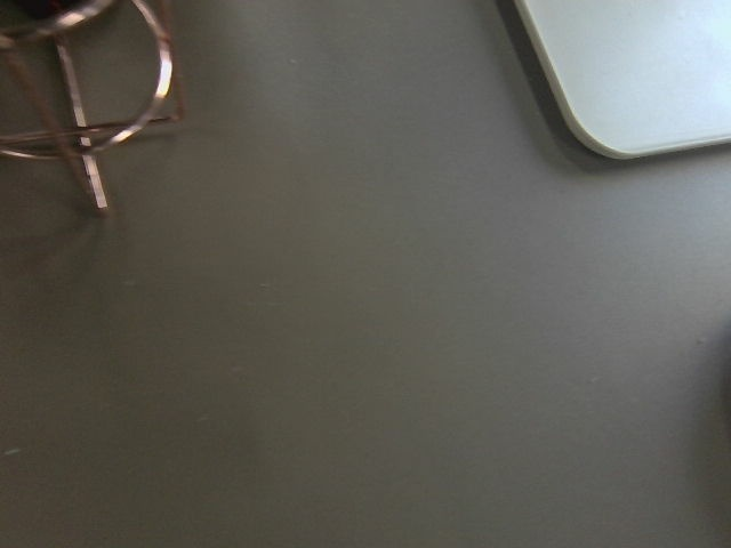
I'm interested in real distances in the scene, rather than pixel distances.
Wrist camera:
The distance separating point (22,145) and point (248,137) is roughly ten centimetres.
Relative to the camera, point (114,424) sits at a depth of twenty-one centimetres.
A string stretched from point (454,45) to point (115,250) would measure twenty-three centimetres.
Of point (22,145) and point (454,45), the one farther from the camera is point (454,45).
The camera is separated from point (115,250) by twenty-three centimetres.
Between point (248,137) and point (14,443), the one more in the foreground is point (14,443).
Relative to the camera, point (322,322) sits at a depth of twenty-five centimetres.
